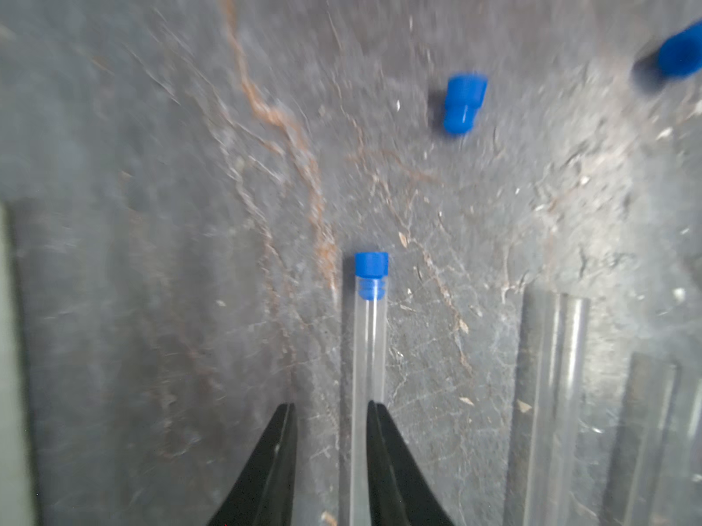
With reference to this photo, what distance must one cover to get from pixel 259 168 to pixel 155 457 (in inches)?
6.66

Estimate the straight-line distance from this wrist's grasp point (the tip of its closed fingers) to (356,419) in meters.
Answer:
0.061

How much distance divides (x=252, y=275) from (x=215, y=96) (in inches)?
3.71

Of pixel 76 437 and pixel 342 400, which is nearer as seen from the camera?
pixel 342 400

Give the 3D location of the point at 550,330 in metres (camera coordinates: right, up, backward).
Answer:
(0.087, -0.028, -0.137)

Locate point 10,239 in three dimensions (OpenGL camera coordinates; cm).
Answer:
(-22.1, 1.4, -17.4)

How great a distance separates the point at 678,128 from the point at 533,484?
0.506ft

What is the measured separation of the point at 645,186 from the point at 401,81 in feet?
0.366

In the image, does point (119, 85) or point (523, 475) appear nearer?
point (523, 475)

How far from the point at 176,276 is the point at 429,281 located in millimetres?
138

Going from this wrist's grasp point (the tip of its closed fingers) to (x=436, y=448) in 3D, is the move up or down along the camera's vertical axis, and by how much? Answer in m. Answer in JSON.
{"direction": "down", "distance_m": 0.035}

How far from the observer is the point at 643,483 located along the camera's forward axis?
135 mm

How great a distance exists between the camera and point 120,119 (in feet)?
0.534

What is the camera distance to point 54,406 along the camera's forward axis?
6.94 inches

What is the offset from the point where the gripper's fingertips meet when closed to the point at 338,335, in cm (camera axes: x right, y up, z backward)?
(0.0, 1.4, -5.4)

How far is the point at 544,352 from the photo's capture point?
138 millimetres

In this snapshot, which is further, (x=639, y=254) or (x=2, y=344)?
(x=2, y=344)

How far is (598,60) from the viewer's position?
131 mm

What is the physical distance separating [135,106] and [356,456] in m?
0.219

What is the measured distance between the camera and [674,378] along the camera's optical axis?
132mm

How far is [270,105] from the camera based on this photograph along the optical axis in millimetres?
150

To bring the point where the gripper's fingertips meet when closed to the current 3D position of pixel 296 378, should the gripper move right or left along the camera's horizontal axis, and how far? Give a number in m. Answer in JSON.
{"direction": "left", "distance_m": 0.022}

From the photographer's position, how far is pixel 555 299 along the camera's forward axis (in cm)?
13.7

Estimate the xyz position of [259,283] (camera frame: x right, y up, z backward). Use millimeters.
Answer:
(-49, -10, -155)

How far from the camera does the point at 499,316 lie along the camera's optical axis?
0.459 feet
